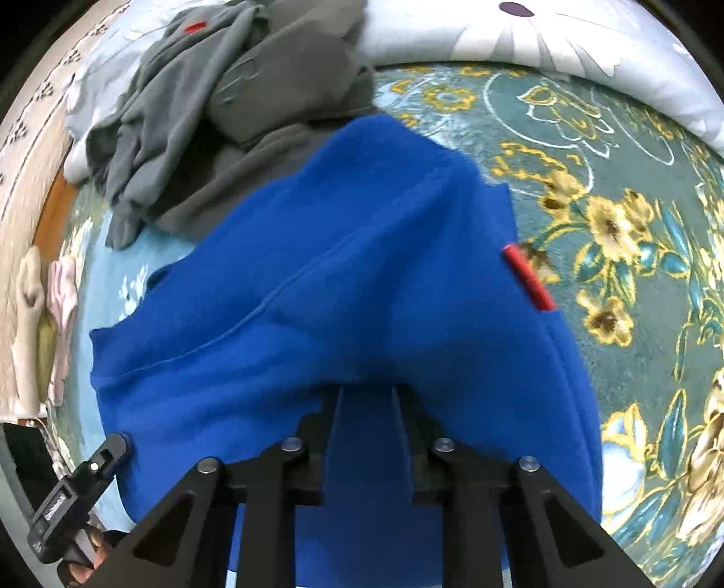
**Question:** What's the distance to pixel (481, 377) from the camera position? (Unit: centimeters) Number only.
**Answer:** 9.7

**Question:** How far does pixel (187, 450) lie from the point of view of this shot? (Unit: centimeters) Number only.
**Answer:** 13.6

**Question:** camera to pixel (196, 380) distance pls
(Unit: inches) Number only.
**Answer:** 5.5

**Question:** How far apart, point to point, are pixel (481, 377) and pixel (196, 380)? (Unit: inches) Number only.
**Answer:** 6.0

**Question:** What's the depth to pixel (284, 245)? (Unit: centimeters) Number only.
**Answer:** 11.7

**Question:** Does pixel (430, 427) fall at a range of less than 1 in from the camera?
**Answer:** Nope

